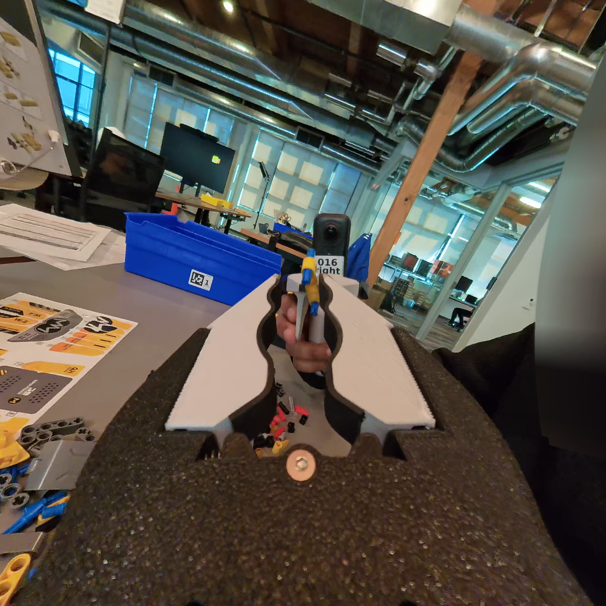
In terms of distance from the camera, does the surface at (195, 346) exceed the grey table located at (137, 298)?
no
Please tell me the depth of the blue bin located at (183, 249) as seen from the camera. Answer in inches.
approx. 17.7 in
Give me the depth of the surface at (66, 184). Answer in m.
approx. 1.720 m
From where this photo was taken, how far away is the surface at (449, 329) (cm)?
approx. 480.7 cm
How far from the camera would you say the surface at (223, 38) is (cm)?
approx. 384.4 cm
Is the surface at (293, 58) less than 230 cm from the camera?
no
